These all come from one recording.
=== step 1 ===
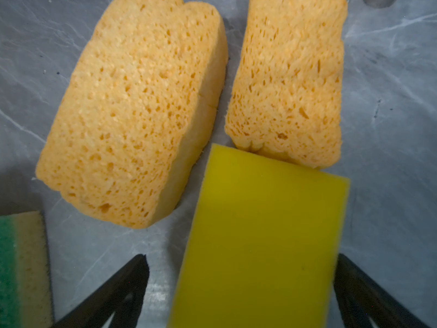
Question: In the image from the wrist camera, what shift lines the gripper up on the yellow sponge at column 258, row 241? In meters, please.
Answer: 0.009 meters right; 0.015 meters up

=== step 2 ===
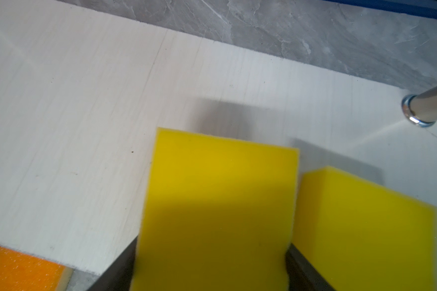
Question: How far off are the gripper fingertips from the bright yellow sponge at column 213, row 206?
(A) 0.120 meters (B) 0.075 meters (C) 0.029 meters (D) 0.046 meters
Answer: (C)

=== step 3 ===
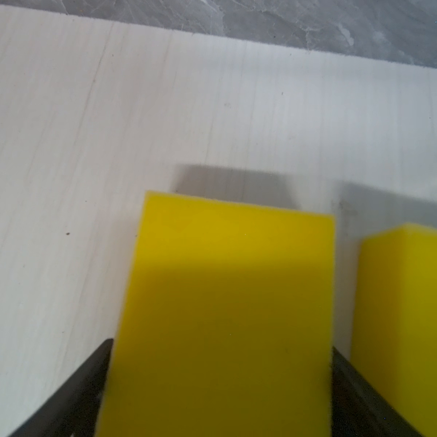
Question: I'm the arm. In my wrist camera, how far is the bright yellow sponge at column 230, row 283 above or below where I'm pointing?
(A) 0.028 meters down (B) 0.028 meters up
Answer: (B)

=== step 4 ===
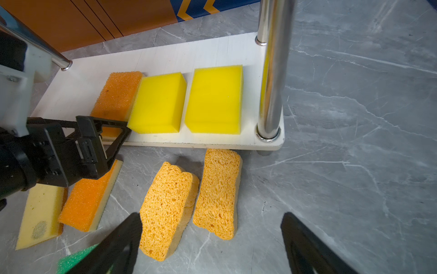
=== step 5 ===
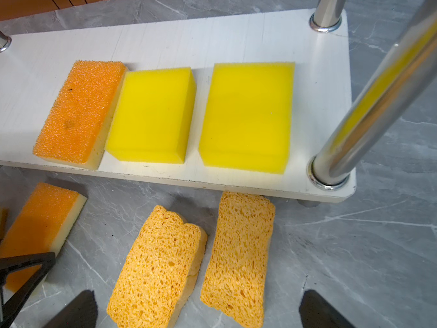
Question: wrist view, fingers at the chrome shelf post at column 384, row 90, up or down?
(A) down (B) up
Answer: (B)

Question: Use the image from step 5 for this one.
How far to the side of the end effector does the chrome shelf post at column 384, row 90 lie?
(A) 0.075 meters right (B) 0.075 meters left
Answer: (A)

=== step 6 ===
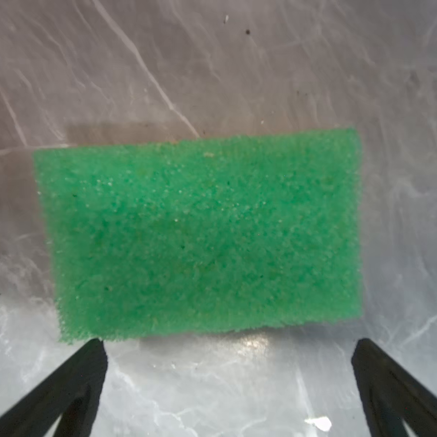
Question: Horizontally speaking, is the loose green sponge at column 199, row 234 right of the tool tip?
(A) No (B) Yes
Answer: (A)

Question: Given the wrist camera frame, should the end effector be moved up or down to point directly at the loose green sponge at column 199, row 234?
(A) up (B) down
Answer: (A)

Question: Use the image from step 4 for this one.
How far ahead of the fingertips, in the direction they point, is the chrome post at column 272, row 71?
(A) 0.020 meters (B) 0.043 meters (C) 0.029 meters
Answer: (B)

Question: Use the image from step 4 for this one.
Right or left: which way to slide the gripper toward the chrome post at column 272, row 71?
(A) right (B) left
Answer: (A)

